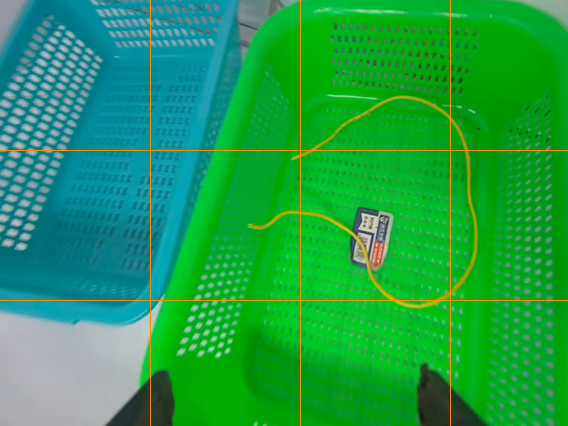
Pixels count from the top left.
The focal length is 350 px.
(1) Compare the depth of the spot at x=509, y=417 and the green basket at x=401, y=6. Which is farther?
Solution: the green basket at x=401, y=6
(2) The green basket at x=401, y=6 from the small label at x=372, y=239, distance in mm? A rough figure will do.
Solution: 194 mm
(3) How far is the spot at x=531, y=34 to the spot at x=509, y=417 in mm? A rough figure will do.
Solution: 264 mm
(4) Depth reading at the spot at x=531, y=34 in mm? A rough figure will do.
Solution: 264 mm
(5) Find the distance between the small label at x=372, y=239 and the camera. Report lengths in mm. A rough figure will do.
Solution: 320 mm
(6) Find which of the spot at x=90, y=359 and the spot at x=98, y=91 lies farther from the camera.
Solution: the spot at x=98, y=91
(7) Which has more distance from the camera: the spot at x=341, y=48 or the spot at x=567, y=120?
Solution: the spot at x=341, y=48
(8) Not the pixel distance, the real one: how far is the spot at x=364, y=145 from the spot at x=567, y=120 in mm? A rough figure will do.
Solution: 167 mm
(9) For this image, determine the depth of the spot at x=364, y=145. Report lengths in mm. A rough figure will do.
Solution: 355 mm
